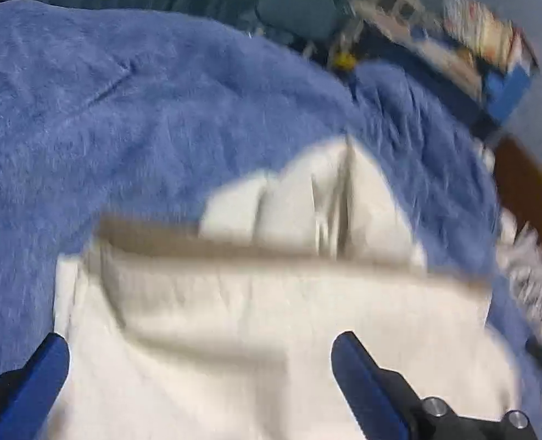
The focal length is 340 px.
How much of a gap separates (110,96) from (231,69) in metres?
0.263

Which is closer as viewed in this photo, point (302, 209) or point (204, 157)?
point (302, 209)

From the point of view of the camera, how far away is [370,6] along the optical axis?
142.7cm

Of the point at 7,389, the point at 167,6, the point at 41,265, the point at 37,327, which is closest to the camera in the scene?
the point at 7,389

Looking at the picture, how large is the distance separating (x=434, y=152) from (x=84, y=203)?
2.669 feet

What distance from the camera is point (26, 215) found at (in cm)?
25.4

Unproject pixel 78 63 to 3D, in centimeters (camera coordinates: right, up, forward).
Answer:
(-31.3, 28.0, 46.7)

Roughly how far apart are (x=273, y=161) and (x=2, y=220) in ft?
1.311

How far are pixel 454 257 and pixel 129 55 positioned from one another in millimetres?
772

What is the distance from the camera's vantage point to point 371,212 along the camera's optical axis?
0.299 metres

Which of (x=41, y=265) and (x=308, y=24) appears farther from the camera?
(x=308, y=24)

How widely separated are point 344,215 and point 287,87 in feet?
1.591

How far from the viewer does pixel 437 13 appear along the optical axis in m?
1.442

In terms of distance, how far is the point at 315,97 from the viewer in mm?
727

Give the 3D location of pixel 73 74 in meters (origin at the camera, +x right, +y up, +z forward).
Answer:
(-0.309, 0.250, 0.450)

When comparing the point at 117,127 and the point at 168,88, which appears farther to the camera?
the point at 168,88

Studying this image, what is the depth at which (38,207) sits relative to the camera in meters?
0.267

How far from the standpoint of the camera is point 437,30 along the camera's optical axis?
1.443 m

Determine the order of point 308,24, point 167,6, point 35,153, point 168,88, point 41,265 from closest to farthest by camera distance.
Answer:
point 41,265 < point 35,153 < point 168,88 < point 308,24 < point 167,6

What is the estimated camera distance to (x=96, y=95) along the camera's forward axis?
449mm

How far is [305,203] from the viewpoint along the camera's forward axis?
0.955ft

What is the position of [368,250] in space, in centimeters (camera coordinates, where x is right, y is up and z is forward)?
(8.6, -2.6, 28.8)

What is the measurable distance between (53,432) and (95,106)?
0.425 metres
